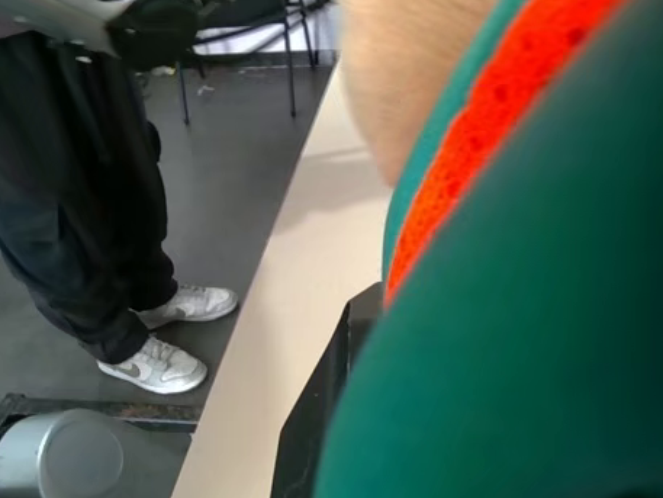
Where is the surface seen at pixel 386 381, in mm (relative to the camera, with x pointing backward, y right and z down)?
(-66, 6, 15)

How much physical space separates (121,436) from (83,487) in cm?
3.9

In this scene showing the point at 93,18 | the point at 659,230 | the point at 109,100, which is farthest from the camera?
the point at 109,100

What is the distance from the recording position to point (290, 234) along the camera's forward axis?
0.407 meters

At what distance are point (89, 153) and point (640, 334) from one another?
0.906m

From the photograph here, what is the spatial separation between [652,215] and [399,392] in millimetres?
32

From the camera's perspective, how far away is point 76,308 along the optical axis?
0.968m

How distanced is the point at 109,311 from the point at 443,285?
1.035 m

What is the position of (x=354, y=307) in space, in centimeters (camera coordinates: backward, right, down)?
(-10.2, 0.4, 1.0)

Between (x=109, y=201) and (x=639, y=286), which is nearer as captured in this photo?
(x=639, y=286)

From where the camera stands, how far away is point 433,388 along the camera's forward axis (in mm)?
61

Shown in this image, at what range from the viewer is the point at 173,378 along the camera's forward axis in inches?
43.73

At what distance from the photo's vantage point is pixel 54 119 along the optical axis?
79.2 centimetres

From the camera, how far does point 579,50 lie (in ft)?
0.178

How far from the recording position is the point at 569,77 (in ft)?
0.180

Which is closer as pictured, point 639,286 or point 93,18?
point 639,286

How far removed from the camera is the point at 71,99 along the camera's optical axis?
0.810 m

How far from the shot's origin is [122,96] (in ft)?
2.793

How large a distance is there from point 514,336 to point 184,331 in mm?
1255

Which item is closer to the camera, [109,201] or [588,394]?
[588,394]

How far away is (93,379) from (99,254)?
328 mm

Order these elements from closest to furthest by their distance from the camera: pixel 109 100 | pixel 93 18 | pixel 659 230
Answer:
pixel 659 230 → pixel 93 18 → pixel 109 100

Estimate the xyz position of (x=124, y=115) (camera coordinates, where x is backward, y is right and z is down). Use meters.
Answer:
(-0.862, -0.305, -0.197)
